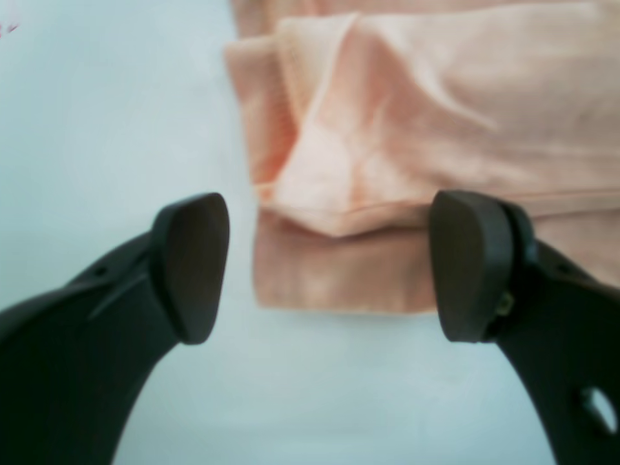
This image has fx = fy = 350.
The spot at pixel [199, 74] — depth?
Roughly 15.7 centimetres.
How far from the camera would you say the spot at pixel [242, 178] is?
The spot at pixel [242, 178] sits about 15.3 centimetres away.
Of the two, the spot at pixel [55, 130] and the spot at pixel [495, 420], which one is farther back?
The spot at pixel [55, 130] sits farther back.
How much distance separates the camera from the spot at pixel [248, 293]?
It's 15.7 centimetres away.
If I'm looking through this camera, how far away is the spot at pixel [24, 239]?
The depth is 20.3 centimetres.
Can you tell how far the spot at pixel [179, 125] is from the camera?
Roughly 16.3 centimetres from the viewpoint.
